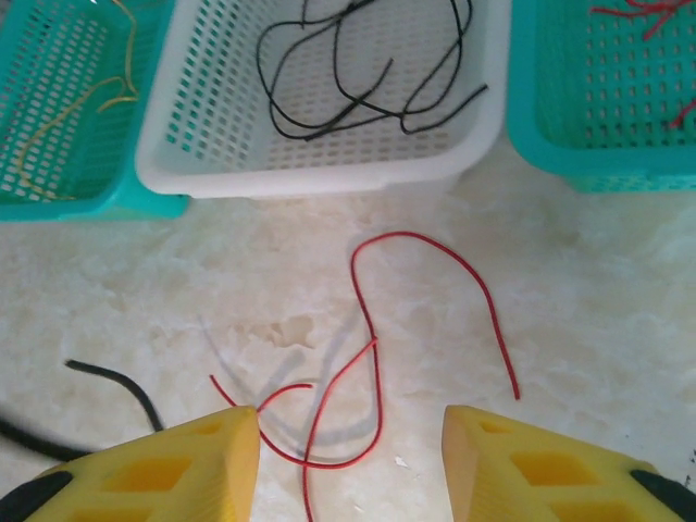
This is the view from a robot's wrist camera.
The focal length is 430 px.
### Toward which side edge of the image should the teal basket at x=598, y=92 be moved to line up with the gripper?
left

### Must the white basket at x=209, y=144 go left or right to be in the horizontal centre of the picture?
right

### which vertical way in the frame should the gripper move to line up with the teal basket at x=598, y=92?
up

